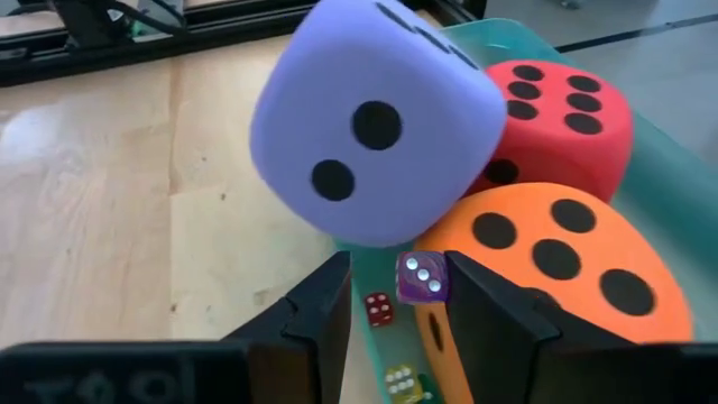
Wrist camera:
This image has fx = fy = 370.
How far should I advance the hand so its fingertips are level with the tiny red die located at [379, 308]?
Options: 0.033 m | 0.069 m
0.069 m
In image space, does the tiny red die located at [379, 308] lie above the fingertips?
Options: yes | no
no
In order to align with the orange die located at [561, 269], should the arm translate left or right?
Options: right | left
right
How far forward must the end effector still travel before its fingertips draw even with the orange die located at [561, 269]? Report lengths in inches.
0.7 in.
